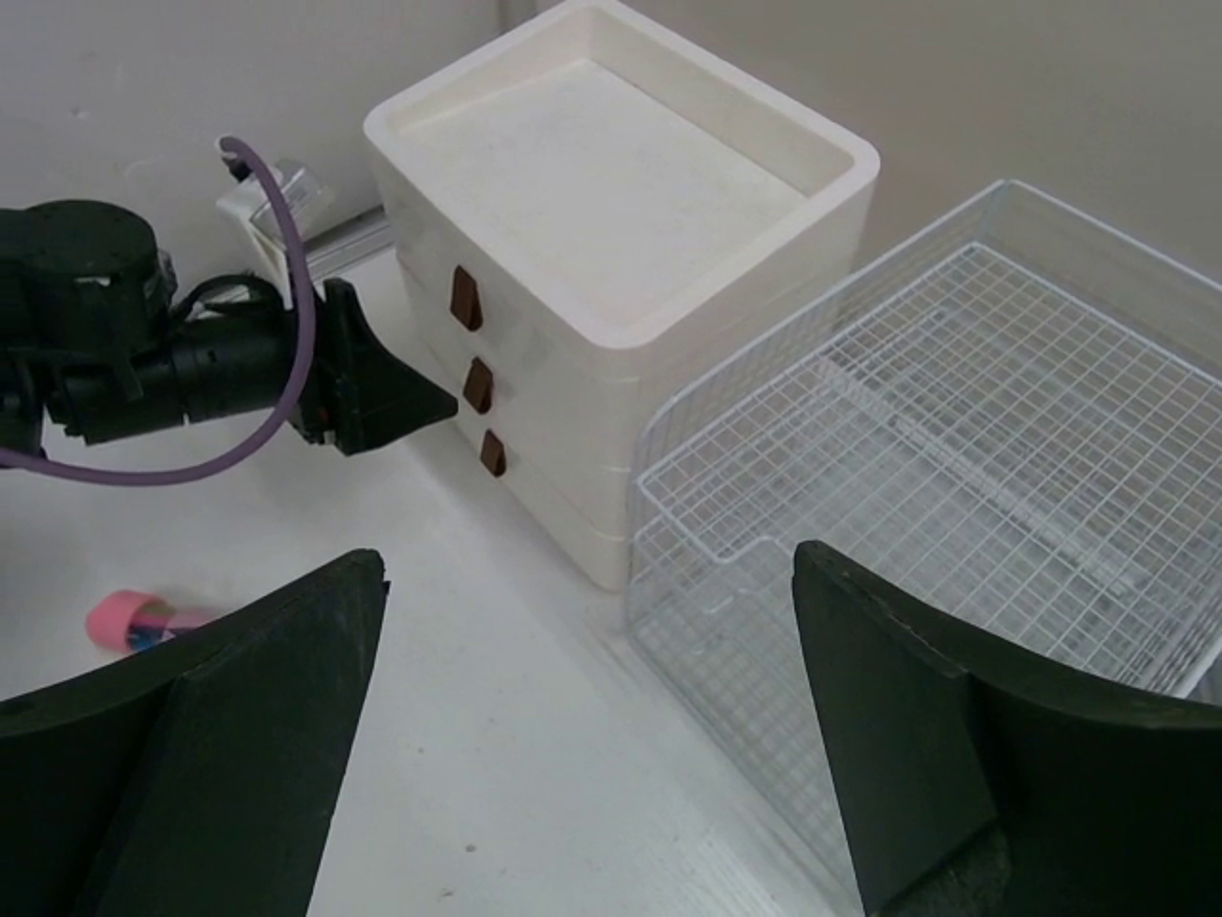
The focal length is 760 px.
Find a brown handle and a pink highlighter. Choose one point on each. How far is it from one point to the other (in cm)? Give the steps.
Brown handle: at (464, 295), depth ≈ 44.7 cm
Pink highlighter: at (128, 621), depth ≈ 50.2 cm
Offset in the image plane ≈ 31.4 cm
Depth offset = 50.2 − 44.7 = 5.5 cm
Distance = √(offset in the image plane² + depth offset²) = √(31.4² + 5.5²) = 31.9 cm
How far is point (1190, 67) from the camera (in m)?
0.39
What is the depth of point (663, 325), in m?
0.36
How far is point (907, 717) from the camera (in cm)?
9.2
